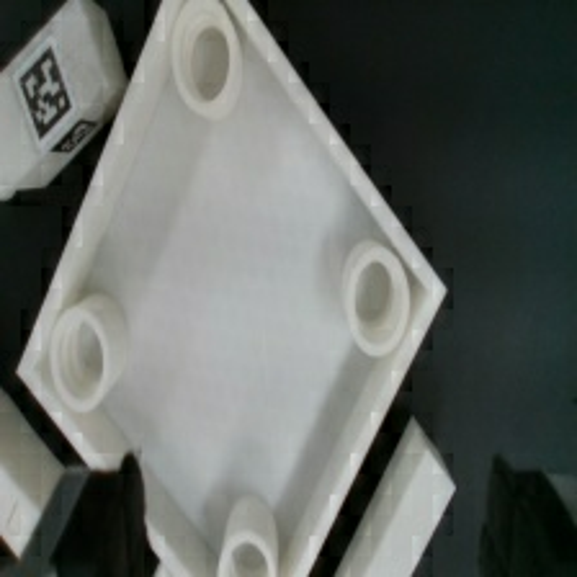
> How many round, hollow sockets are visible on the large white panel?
Four sockets
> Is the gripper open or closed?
The gripper is open.
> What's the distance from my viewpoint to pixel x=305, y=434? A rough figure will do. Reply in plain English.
It's 248 mm away.
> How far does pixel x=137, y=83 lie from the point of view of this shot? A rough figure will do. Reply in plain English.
210 mm.
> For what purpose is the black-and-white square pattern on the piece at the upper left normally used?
It is normally used as a marker that a camera can detect to identify or locate an object.
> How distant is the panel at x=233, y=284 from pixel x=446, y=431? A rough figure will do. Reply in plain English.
Straight line: 139 mm.
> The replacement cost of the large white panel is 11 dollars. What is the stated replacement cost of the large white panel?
The stated replacement cost is 11 dollars.
